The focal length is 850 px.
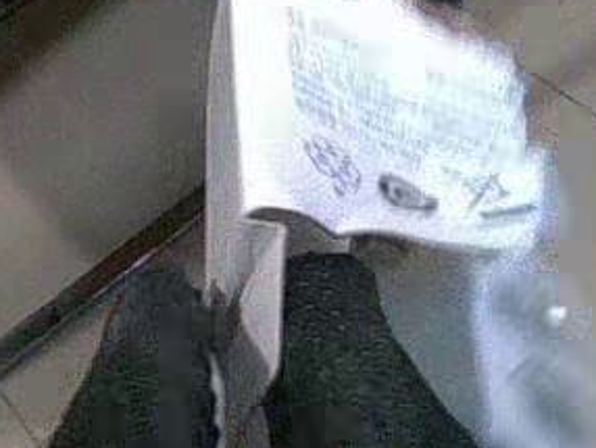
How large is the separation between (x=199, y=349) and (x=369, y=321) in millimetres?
16

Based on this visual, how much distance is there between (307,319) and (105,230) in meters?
0.754

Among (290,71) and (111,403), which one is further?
(290,71)

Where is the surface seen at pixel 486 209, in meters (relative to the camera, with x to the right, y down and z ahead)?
(0.024, -0.002, 0.113)

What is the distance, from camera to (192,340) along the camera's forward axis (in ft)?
0.266

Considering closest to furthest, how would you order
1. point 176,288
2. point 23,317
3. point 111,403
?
point 111,403 → point 176,288 → point 23,317

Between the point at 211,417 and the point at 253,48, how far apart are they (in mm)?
54

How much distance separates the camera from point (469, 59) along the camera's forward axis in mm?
140

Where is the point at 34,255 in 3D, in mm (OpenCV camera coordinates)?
(-257, 31, 802)

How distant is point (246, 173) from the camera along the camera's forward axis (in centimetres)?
8.7

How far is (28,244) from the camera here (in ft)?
2.652

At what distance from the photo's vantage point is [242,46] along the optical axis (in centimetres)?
10.8

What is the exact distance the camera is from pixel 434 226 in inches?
4.05

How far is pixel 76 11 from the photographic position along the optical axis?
926mm

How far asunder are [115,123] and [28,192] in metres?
0.114

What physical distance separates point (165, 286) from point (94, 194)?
2.475ft

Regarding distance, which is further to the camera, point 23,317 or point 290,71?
point 23,317

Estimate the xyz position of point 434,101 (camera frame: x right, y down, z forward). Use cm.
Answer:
(1.9, -1.7, 12.5)

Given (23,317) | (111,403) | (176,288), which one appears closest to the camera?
(111,403)

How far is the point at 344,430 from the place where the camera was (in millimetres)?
65

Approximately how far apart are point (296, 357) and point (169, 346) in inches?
0.49

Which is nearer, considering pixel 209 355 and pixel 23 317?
pixel 209 355

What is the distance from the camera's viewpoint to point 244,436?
8.1 centimetres
